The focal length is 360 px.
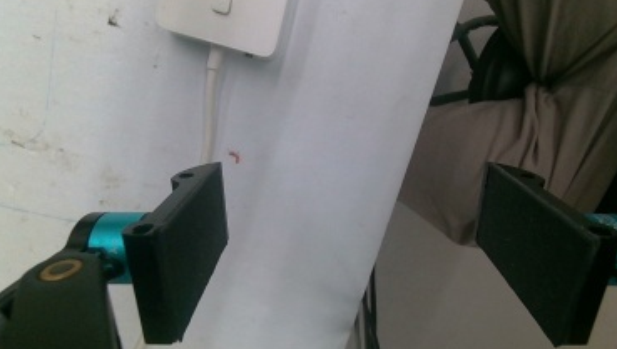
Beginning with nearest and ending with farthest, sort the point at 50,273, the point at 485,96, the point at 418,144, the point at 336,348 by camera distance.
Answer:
the point at 50,273 < the point at 336,348 < the point at 418,144 < the point at 485,96

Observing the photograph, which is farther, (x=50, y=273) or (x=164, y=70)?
(x=164, y=70)

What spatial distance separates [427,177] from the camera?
491mm

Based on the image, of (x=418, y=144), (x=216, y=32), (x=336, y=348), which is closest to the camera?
(x=216, y=32)

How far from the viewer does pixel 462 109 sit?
0.487 m

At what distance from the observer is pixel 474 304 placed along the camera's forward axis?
3.768ft

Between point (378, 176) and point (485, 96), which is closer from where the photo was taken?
point (378, 176)

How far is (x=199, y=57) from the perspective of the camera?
288 mm

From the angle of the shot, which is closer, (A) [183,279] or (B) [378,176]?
(A) [183,279]

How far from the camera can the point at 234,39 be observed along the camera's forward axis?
259 mm

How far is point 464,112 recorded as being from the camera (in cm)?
48.0

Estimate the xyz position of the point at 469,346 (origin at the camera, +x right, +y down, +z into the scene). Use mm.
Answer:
(541, 580, 1188)

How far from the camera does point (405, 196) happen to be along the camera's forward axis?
0.535 metres

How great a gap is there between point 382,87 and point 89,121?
23.8cm

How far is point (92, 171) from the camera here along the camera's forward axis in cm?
30.4

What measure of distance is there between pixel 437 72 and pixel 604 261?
0.844 ft

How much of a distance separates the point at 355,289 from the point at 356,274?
1.6cm

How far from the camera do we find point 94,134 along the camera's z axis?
298 mm

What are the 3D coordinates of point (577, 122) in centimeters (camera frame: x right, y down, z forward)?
(33.4, -6.4, 43.8)

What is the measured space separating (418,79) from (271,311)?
247mm

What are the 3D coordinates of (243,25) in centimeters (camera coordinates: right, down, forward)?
(-4.5, -10.4, 25.7)

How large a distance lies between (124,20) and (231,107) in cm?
10.1
